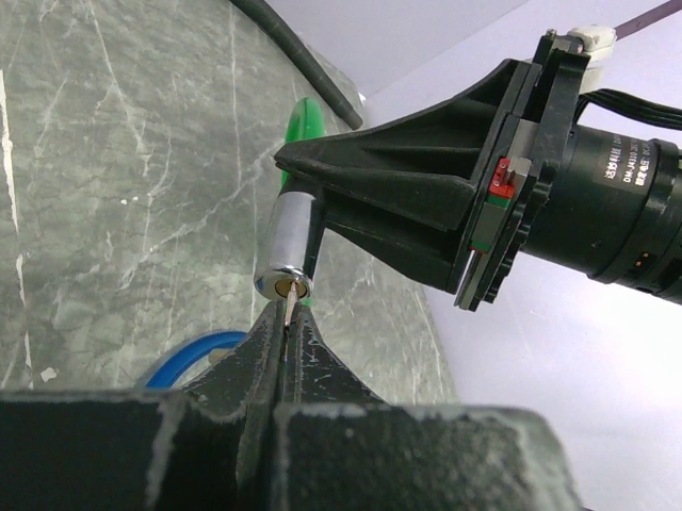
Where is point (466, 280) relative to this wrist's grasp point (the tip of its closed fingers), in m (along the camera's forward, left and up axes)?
(0.050, -0.069, 0.008)

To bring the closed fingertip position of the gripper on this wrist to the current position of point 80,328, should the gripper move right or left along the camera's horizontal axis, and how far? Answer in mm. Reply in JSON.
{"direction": "left", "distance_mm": 124}

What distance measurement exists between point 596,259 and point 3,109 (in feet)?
1.00

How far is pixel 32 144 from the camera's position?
9.87 inches

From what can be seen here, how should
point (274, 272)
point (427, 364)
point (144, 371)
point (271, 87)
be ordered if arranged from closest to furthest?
point (274, 272) → point (144, 371) → point (271, 87) → point (427, 364)

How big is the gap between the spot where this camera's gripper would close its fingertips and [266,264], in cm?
2.1

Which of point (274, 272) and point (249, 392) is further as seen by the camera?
point (274, 272)

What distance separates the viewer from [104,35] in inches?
13.10

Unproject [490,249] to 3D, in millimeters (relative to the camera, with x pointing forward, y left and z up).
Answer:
(176, -56, 2)

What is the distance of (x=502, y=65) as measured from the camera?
0.690 ft

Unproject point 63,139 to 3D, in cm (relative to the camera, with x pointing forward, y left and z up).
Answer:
(27.0, 17.0, 7.1)

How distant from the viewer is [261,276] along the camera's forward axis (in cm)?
15.8

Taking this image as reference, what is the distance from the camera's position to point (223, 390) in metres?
0.08

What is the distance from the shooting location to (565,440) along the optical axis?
675 mm

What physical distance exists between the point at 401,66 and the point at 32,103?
0.69m

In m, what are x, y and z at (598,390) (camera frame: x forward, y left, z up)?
(0.659, -0.357, -0.188)

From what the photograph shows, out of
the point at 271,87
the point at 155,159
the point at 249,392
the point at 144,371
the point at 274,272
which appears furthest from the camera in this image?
the point at 271,87

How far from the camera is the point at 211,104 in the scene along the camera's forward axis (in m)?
0.42

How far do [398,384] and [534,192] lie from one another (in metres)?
0.41

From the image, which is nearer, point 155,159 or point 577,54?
point 577,54

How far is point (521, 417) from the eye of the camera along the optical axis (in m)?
0.03

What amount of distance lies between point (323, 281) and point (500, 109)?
0.32 m

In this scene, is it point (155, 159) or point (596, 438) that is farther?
point (596, 438)

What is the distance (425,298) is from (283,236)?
23.09 inches

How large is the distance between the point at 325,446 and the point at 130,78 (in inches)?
14.85

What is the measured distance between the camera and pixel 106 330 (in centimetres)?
24.9

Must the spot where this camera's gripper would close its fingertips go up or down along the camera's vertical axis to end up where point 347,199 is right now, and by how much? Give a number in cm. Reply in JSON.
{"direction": "up", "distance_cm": 4.2}
